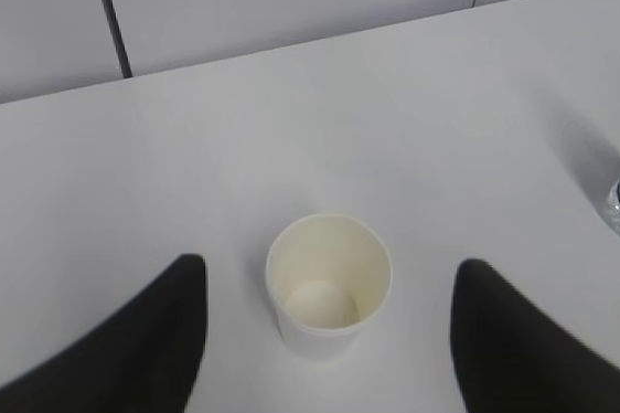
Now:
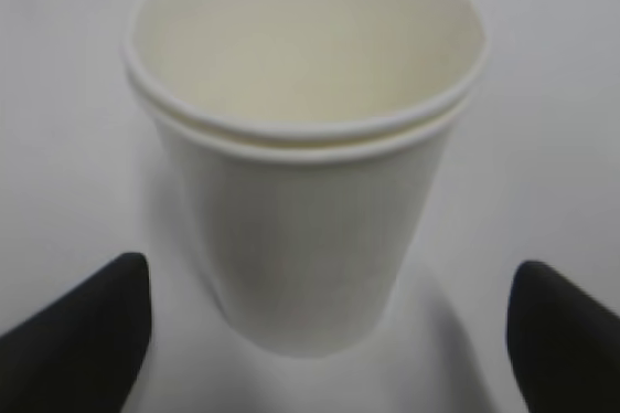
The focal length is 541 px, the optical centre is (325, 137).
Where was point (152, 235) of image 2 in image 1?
[250, 305]
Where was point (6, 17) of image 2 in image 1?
[139, 139]
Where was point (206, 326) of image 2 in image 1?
[279, 352]
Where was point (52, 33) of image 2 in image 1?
[170, 155]
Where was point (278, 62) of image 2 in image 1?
[312, 248]
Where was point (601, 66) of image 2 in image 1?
[481, 191]
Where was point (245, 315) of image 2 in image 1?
[296, 351]
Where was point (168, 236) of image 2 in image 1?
[257, 306]
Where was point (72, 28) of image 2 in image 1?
[180, 150]
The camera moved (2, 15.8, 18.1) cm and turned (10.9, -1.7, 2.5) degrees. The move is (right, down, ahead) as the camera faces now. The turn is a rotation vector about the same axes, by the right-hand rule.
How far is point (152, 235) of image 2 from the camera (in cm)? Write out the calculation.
Match in image 1: (250, 305)
Lens distortion: small
Without the rotation = (250, 305) rotated by (-10.9, 1.7, -2.5) degrees = (271, 429)
Shift in y = 429 − 235 = 194 px
Pixels from centre = 429 − 137 = 292 px
Depth = (focal length × move down − pixels from centre × move ahead) / shift = (541 × 15.8 − 292 × 18.1) / 194 = (8547.8 − 5285.2) / 194 = 3262.6 / 194 = 16.8 cm
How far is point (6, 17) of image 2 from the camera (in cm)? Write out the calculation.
Match in image 1: (139, 139)
Lens distortion: small
Without the rotation = (139, 139) rotated by (-10.9, 1.7, -2.5) degrees = (156, 251)
Shift in y = 251 − 17 = 234 px
Pixels from centre = 251 − 137 = 114 px
Depth = (focal length × move down − pixels from centre × move ahead) / shift = (541 × 15.8 − 114 × 18.1) / 234 = (8547.8 − 2063.4) / 234 = 6484.4 / 234 = 27.7 cm
